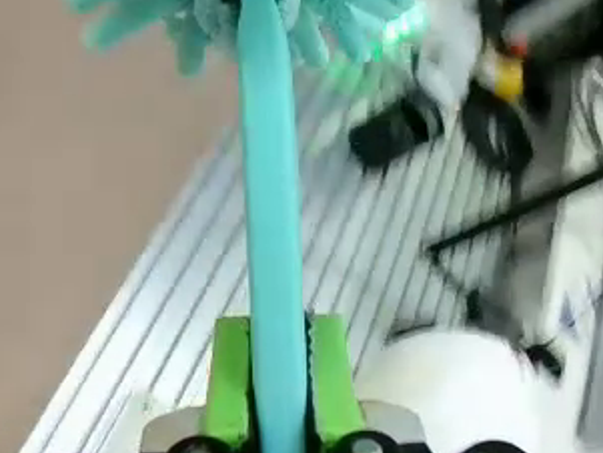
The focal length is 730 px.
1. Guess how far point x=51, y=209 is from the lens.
Around 51 centimeters.
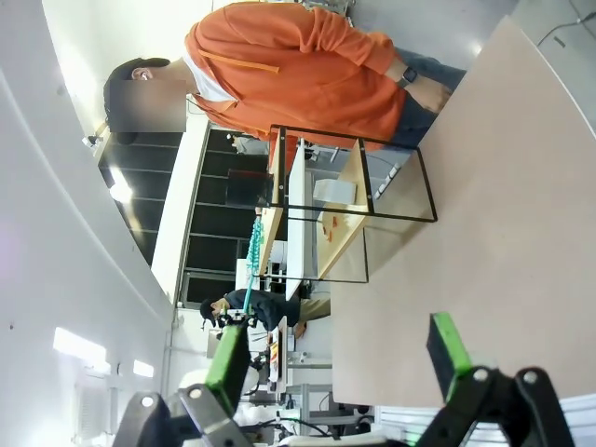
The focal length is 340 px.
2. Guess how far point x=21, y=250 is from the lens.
Around 151 centimeters.
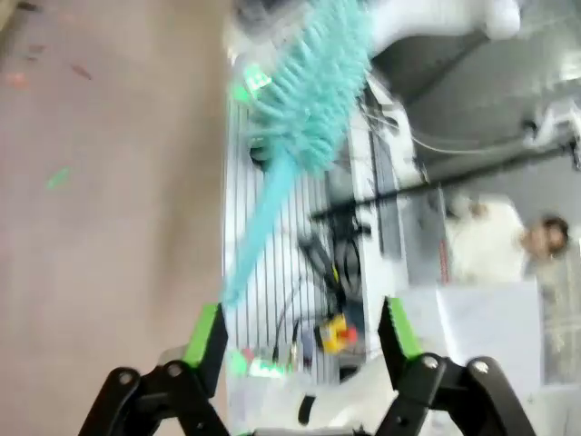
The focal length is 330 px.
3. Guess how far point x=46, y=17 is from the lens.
Around 32 centimeters.
